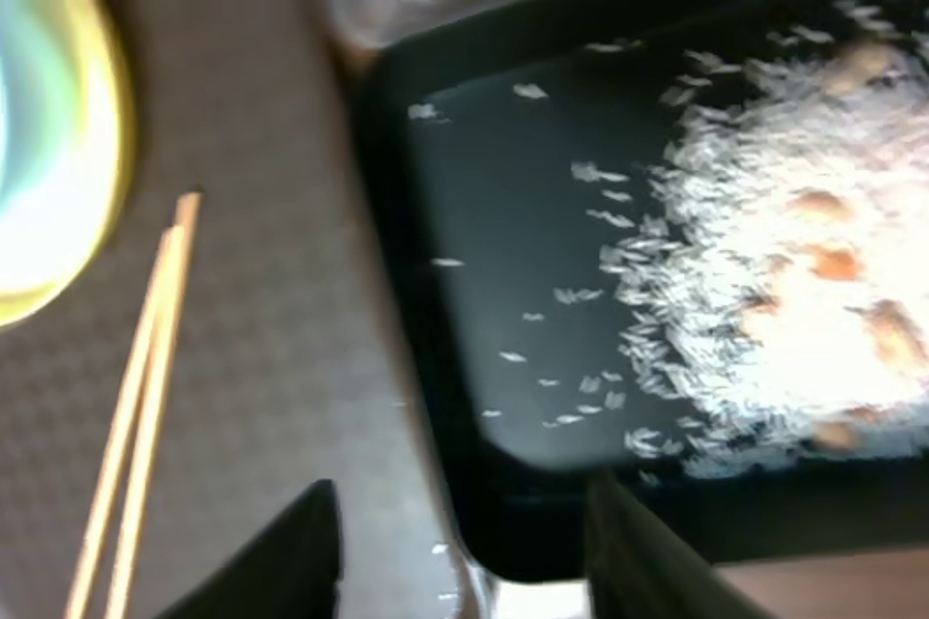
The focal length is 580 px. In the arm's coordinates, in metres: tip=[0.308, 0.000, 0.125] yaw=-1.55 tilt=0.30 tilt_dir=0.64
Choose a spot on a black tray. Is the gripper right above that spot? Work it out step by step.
Black tray: pixel (479, 201)
Spot straight below the gripper: (514, 344)
Error right in the image ≈ -0.015 m
Error up in the image ≈ 0.054 m
Image right, in the arm's axes = (cos(yaw), sin(yaw)) = (cos(-1.55), sin(-1.55)) = (0.021, -1.000)
Image up, in the arm's axes = (-sin(yaw), cos(yaw)) = (1.000, 0.021)
Move = error right * image right + error up * image up = -0.015 * (0.021, -1.000) + 0.054 * (1.000, 0.021) = (0.054, 0.016) m
Goal = tip + move = (0.308, 0.000) + (0.054, 0.016) = (0.362, 0.016) m
Length of the move = sqrt(0.054^2 + 0.016^2) = 0.056 m
Lined up (within 0.02 m)? 0.056 >= 0.02, so no
